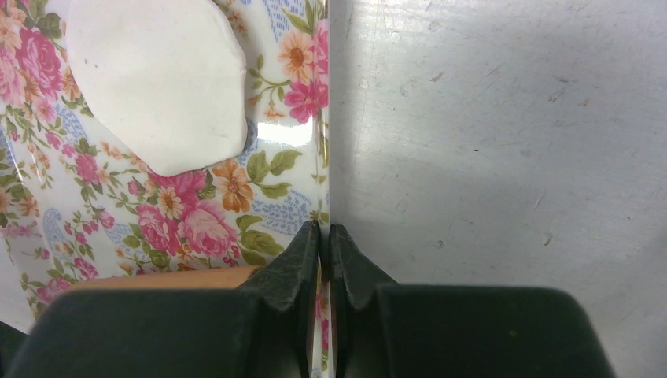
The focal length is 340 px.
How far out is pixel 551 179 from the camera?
116 mm

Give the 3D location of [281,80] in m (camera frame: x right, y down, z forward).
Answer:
(-0.020, -0.042, 0.134)

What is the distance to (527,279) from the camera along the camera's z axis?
0.13m

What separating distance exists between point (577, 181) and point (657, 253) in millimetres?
37

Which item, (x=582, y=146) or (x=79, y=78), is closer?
(x=582, y=146)

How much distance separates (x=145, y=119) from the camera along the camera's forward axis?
6.15 inches

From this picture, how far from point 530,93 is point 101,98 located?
18.0 cm

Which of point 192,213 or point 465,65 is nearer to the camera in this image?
point 465,65

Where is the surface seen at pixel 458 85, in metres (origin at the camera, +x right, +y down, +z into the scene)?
(0.043, -0.035, 0.115)

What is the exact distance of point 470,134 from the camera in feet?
0.39

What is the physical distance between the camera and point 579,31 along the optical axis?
100 mm

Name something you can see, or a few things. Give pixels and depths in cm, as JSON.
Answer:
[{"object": "floral tray", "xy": [274, 213], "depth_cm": 15.6}, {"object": "dough", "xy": [156, 87], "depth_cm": 14.8}]

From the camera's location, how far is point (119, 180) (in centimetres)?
18.2

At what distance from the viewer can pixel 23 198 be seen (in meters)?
0.22

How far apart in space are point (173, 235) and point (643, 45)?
0.21m

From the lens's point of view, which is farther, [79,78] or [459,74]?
[79,78]

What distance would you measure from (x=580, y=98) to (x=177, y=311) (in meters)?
0.12

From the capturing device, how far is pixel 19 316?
265mm
